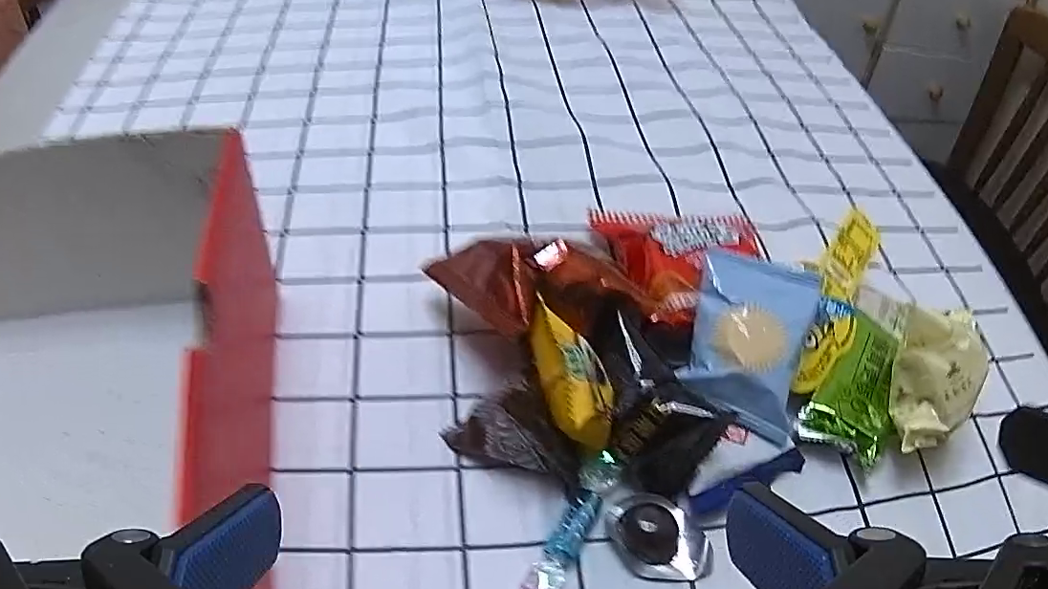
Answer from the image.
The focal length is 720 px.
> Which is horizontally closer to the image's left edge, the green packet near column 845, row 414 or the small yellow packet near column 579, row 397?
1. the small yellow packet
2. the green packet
1
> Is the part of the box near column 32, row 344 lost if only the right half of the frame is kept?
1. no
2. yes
2
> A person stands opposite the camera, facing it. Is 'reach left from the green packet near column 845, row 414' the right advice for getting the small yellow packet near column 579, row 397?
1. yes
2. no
2
